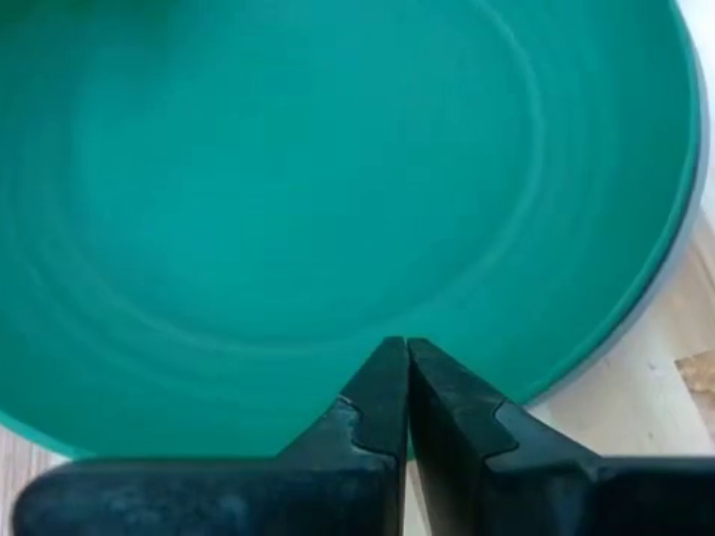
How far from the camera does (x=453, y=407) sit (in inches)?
2.79

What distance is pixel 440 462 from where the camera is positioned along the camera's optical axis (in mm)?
75

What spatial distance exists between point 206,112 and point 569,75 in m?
0.132

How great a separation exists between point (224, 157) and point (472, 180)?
0.290 ft

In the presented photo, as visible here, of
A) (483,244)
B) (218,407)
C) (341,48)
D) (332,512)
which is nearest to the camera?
(332,512)

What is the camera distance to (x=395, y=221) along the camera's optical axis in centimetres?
16.4

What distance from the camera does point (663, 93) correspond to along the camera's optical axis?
0.150m

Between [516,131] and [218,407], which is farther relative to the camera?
[516,131]

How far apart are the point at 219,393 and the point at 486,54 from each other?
0.496 feet

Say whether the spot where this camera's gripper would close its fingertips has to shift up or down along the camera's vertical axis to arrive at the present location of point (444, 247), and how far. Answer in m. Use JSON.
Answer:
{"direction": "up", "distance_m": 0.027}

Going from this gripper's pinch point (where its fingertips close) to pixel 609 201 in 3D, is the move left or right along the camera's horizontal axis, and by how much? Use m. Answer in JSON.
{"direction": "right", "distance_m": 0.068}

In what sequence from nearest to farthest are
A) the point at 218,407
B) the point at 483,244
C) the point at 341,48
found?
the point at 218,407 → the point at 483,244 → the point at 341,48

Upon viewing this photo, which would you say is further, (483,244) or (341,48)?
(341,48)

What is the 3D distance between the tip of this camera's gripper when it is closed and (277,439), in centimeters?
4.6

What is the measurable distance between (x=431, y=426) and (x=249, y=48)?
0.531 ft

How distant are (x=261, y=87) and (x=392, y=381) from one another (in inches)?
5.51

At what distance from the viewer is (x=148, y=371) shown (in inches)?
5.63

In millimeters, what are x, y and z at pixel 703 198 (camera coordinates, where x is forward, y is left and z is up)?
(171, -125, 25)

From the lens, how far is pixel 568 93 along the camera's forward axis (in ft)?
0.553

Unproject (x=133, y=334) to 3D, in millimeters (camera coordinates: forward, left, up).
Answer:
(150, 70, -21)

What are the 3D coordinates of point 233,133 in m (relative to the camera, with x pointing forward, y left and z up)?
(0.176, 0.045, 0.049)

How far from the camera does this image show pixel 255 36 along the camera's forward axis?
186 mm

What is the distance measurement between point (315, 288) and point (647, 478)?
0.127 m

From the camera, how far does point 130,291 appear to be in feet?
0.517

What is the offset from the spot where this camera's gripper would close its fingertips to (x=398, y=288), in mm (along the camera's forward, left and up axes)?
(47, -2, 14)

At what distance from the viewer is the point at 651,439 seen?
14.4 cm

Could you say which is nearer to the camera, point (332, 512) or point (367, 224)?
point (332, 512)
